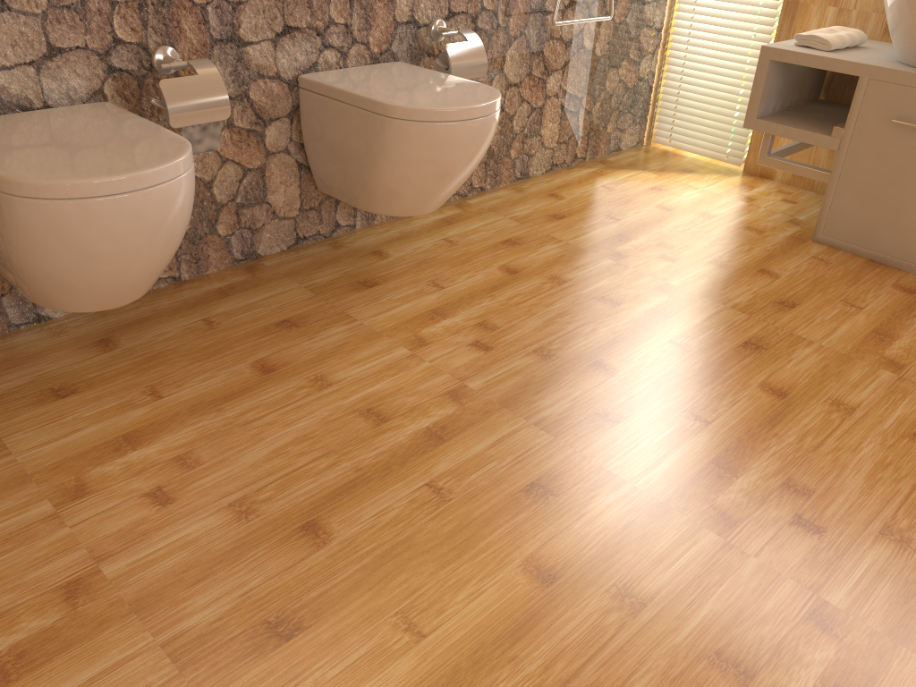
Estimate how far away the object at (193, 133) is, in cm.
186.9
